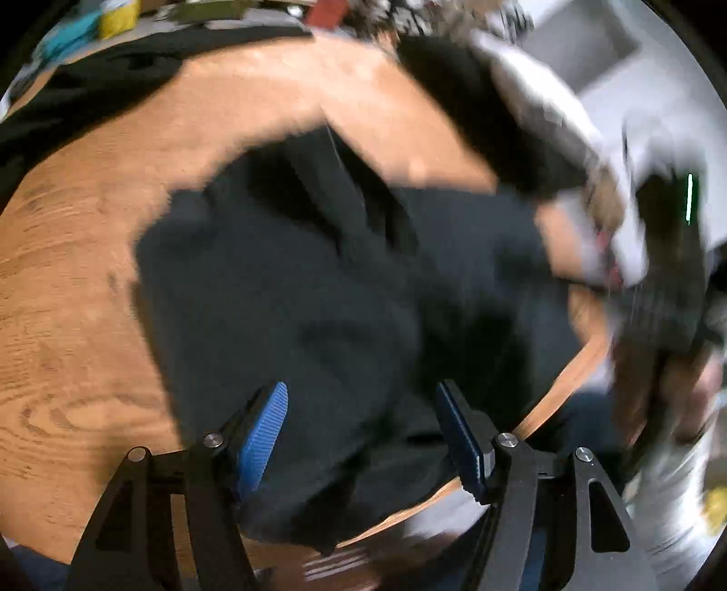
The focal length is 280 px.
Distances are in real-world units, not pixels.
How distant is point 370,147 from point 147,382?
30.0 cm

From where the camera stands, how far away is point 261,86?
0.678ft

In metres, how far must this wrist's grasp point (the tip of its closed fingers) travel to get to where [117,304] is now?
0.233

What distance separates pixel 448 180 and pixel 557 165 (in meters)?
0.202

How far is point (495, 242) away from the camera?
27.7cm

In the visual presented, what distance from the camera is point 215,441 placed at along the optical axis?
0.072 meters

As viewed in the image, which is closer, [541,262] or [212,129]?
[212,129]

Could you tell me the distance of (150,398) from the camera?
18.7cm

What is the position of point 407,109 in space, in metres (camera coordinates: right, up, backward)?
(0.064, 0.257, -0.291)

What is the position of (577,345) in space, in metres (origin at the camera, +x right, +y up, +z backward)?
(0.282, -0.046, -0.276)

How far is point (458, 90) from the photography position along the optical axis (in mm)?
312

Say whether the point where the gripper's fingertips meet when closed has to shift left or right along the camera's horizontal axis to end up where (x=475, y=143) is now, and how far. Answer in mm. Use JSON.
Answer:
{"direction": "right", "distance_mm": 176}

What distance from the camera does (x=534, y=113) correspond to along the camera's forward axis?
248mm

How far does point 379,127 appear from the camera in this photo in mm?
255

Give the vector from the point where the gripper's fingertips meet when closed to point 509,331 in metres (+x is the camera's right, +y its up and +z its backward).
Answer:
(0.155, 0.012, -0.126)

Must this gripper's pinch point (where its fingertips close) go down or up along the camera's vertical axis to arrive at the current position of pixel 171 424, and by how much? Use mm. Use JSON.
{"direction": "down", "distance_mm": 67}

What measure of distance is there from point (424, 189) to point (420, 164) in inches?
1.47

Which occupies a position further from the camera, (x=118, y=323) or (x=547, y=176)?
(x=547, y=176)

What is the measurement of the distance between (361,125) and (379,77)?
0.149 m

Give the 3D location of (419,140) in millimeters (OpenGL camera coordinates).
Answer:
(71, 196, -278)

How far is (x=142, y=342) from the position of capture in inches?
7.67

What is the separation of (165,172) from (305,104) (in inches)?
5.93

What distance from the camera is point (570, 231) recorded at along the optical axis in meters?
0.438

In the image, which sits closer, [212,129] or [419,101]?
[212,129]

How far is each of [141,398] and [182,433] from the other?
0.159 ft
